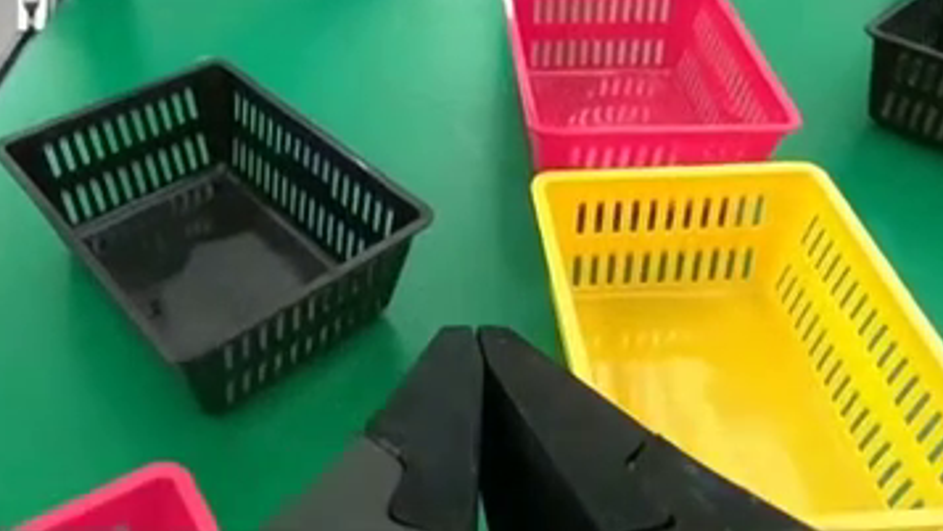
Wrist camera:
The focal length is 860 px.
Query: Of the two sideways gaps around the yellow basket @ (746, 328), is the gap to the left border the larger one?
Result: Yes
Query: If an object at the centre and the yellow basket @ (746, 328) were listed from right to left, would the yellow basket @ (746, 328) be listed after or before the centre object?
Result: Before
